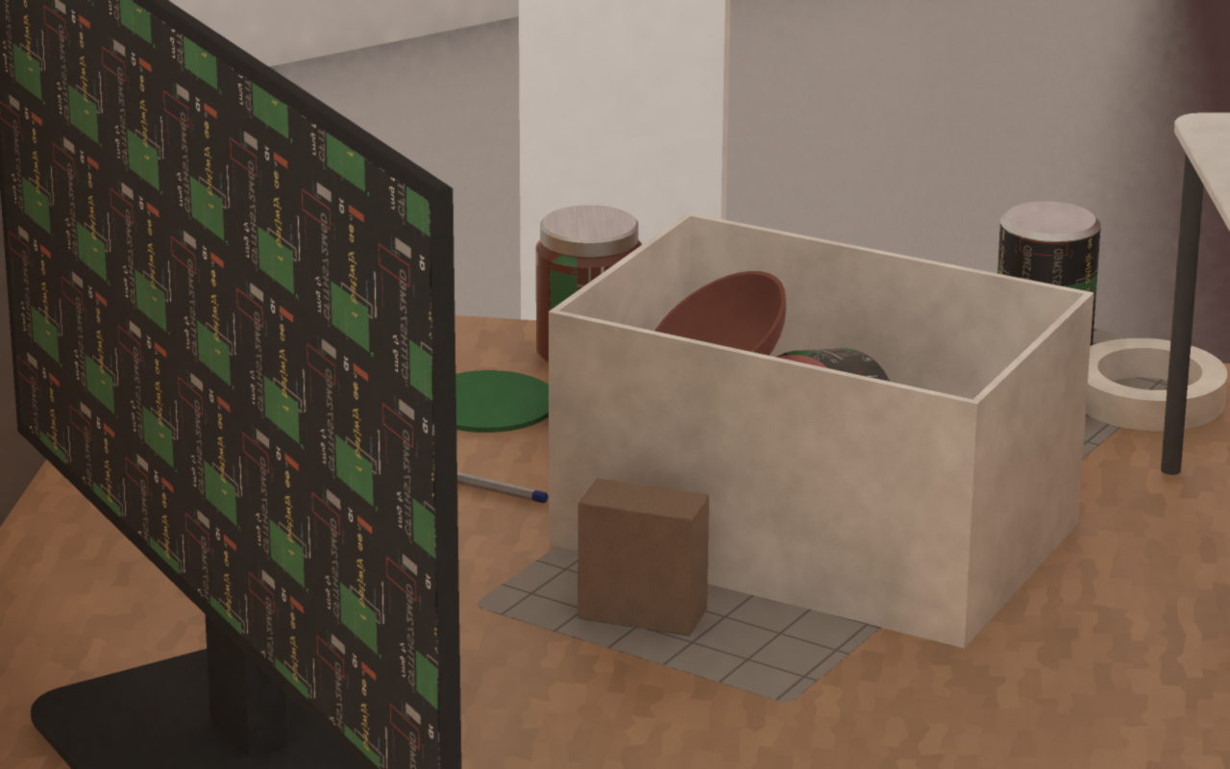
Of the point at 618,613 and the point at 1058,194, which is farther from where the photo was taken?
the point at 1058,194

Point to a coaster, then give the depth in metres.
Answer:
(499, 401), 2.531 metres

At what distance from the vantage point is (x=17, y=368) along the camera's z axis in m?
2.24

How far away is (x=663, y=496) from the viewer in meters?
2.21

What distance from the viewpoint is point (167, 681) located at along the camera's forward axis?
7.018ft

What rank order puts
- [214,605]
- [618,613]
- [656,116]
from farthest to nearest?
[656,116], [618,613], [214,605]

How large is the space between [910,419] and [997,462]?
0.07 m

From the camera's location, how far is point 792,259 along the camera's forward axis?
7.840 feet

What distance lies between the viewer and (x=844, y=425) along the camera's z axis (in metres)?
2.19

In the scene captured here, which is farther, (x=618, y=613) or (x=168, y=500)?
(x=618, y=613)

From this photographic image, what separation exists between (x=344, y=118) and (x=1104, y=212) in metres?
3.78

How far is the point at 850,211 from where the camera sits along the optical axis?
540.9cm

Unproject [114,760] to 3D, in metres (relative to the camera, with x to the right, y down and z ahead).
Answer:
(-0.295, 0.222, 2.051)

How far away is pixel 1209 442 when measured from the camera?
2.48 m

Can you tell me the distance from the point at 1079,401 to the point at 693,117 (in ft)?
6.01

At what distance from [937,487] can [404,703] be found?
483mm

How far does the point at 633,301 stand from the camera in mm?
2361

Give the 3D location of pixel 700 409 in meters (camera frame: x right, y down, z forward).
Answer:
(0.055, 0.016, 2.232)
